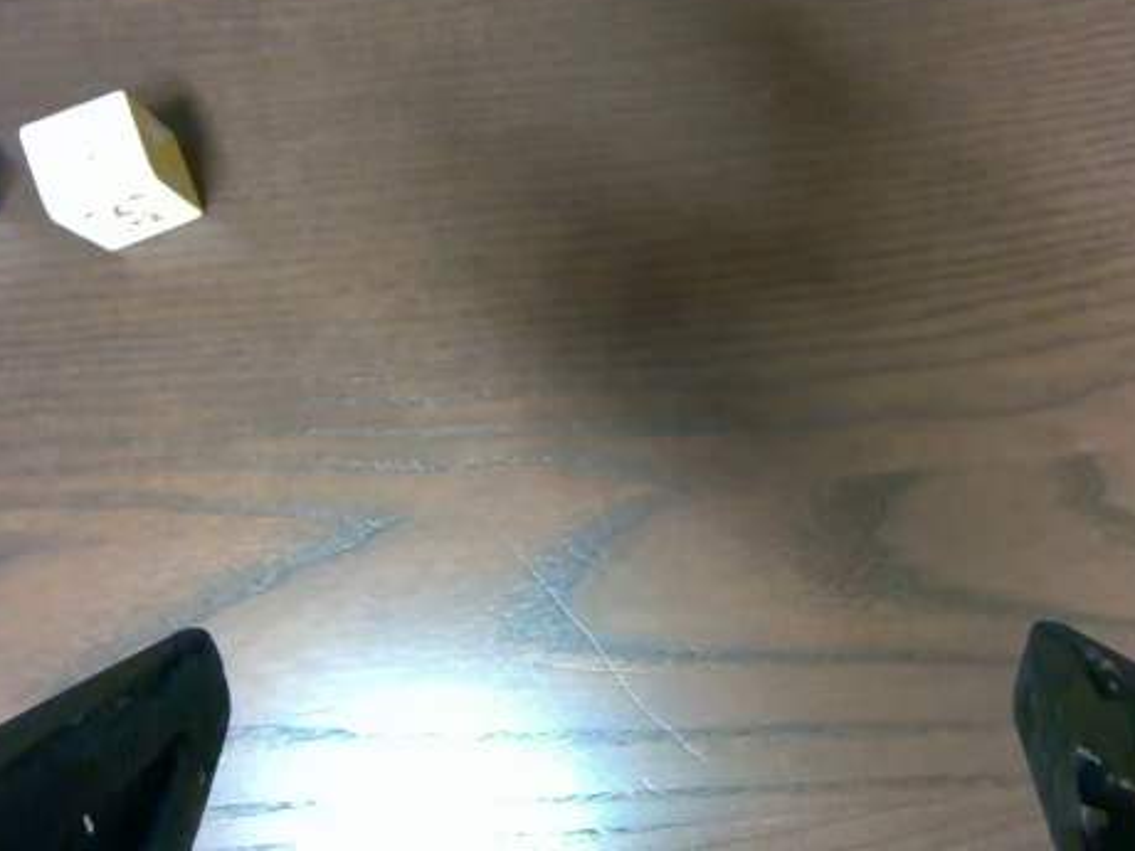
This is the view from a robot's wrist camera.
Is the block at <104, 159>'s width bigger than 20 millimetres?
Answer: Yep
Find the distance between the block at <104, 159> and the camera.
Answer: Approx. 219 millimetres
